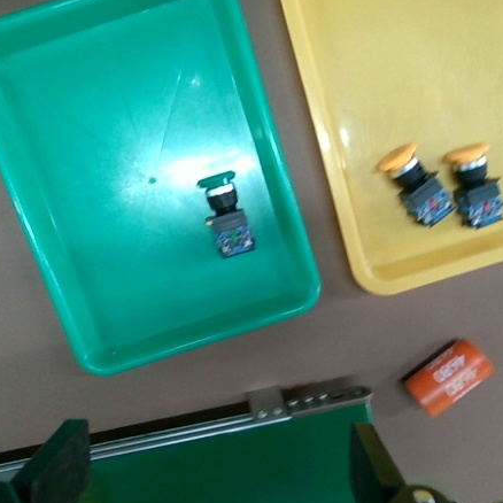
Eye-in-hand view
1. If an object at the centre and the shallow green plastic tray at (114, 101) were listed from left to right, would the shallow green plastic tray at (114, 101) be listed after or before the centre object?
before
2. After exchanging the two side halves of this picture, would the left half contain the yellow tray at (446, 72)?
yes
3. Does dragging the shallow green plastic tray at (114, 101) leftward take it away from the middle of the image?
yes
